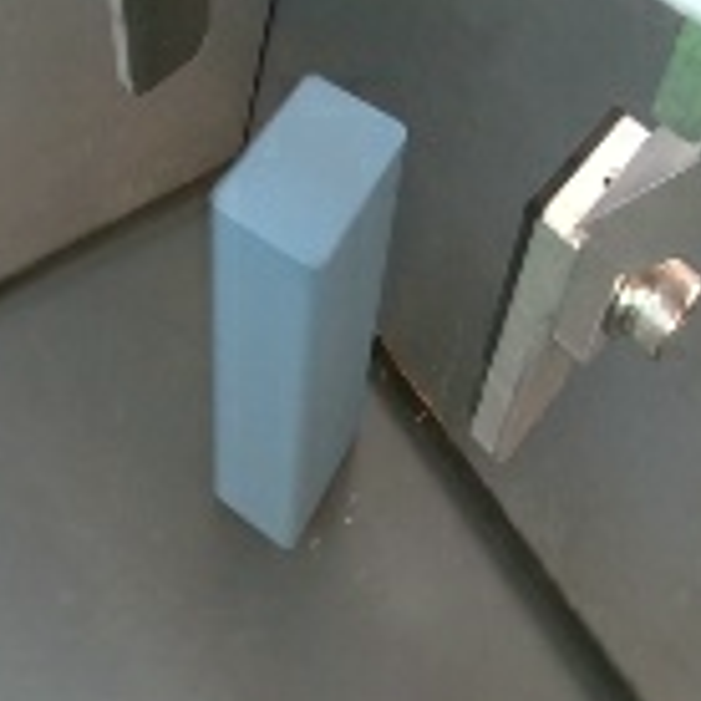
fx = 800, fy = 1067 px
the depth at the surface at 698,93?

~10.0 cm.

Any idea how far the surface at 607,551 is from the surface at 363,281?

~9.9 cm.

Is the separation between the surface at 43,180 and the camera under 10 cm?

No.

